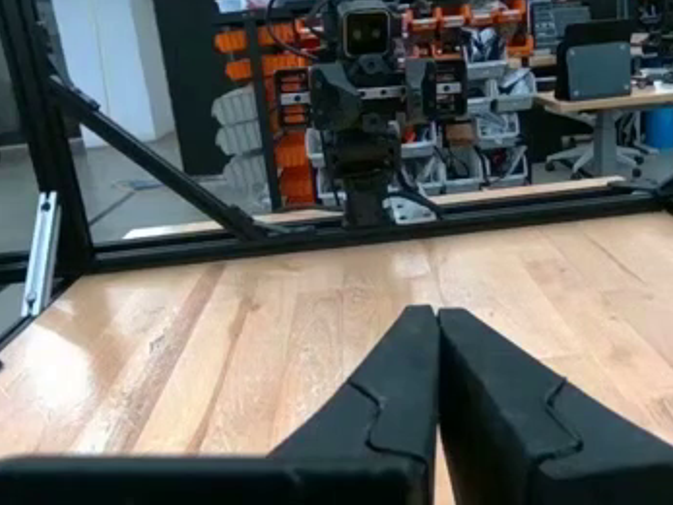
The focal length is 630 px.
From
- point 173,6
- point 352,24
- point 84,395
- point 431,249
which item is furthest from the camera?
point 173,6

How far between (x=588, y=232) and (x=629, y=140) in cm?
308.2

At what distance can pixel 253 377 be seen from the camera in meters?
0.504

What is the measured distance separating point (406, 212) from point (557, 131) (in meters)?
2.719

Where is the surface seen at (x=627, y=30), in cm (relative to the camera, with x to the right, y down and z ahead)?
(95.1, -72.5, 198.8)

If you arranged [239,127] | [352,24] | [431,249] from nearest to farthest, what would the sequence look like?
1. [352,24]
2. [431,249]
3. [239,127]

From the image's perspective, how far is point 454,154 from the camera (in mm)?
2258

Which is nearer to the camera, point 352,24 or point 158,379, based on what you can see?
point 158,379

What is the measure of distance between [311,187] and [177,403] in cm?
209.4

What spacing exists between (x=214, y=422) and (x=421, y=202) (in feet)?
1.401

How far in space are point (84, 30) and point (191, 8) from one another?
50.34 inches

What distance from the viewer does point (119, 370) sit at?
0.542m

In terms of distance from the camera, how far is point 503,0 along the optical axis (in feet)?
6.811

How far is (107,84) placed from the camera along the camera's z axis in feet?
14.537

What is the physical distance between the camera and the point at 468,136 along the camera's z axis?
7.239 ft

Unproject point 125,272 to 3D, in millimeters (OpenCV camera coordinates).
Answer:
(-250, 23, 769)

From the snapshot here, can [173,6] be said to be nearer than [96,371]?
No

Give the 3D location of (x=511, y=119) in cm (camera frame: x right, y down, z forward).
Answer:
(60.3, -45.9, 214.2)

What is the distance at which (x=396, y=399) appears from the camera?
72mm

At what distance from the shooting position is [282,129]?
2.507 m

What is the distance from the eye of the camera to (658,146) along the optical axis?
342.1 centimetres

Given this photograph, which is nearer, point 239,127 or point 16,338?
point 16,338

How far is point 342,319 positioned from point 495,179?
1.757 meters
